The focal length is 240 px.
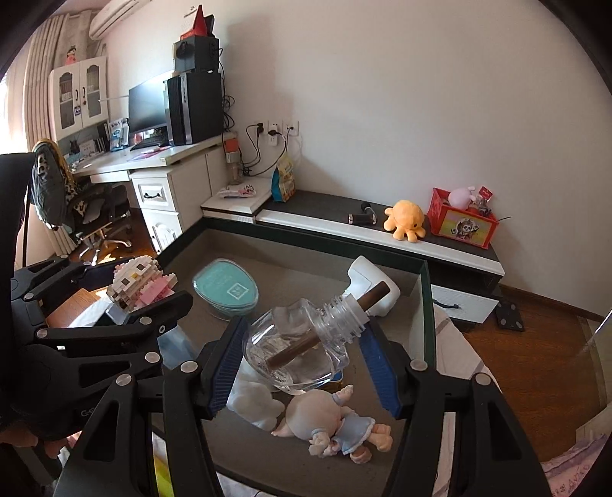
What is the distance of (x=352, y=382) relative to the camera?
177mm

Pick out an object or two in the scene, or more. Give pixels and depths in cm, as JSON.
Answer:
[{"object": "baby doll", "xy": [337, 424], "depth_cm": 12.9}, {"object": "box", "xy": [427, 306], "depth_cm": 18.9}, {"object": "desk", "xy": [153, 164], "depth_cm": 78.7}, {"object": "white plush", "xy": [253, 398], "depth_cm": 12.7}, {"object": "teal lidded case", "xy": [226, 293], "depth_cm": 21.5}, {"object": "low cabinet", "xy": [344, 226], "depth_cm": 96.4}]

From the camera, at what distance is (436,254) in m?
0.846

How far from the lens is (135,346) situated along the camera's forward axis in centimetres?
8.8

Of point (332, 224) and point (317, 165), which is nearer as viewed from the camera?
point (332, 224)

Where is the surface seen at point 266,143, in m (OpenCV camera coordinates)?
(-0.189, -0.628, 1.135)

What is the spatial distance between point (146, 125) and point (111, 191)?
0.482 metres

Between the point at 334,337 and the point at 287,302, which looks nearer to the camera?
the point at 334,337

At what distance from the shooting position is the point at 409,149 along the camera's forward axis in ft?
3.120

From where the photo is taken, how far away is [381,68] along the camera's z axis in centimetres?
75.5

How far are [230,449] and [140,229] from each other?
2088mm

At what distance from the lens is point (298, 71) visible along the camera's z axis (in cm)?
86.7

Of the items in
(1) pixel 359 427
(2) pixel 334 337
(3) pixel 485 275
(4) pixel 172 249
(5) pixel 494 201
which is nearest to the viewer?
(2) pixel 334 337

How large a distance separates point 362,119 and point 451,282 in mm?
848

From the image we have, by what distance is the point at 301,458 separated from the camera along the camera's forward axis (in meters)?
0.128

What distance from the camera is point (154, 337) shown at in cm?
9.9

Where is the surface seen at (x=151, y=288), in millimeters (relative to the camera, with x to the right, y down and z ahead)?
(-96, 17, 129)

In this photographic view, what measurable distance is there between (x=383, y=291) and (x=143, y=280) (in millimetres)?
145
